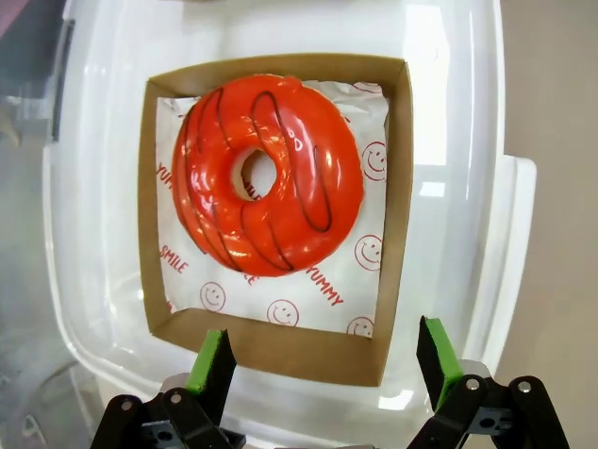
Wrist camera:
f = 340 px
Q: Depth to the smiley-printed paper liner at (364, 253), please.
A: 16.7 cm.
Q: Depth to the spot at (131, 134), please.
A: 20.3 cm.
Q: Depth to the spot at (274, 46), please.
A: 16.7 cm.
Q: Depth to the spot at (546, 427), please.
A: 6.4 cm.
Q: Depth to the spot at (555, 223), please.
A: 14.2 cm.
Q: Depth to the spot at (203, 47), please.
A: 17.9 cm.
